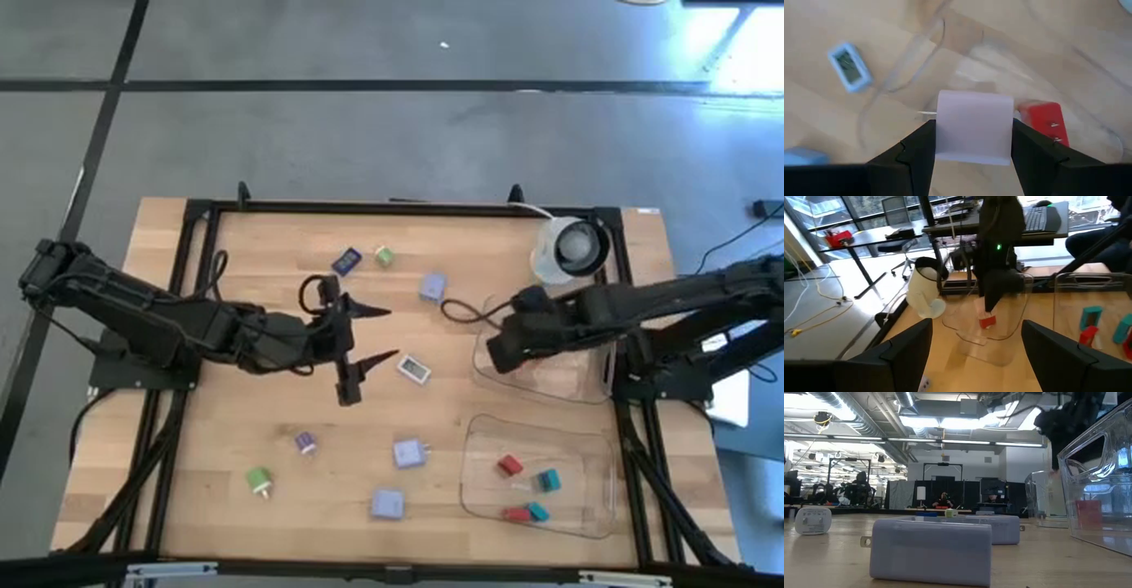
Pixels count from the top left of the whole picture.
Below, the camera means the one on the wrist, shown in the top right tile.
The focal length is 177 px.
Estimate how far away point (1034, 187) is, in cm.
7.5
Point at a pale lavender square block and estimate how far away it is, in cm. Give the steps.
Pixel: (973, 126)
Opposite edges: (971, 162), (976, 92)
Size in the image = sqrt((976 - 971)^2 + (162 - 92)^2) = 70 px
True size ≈ 3.9 cm
Depth = focal length * true size / size in the image = 177 * 3.9 / 70 = 9.9 cm
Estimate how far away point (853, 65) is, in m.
0.241
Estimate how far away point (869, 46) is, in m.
0.249
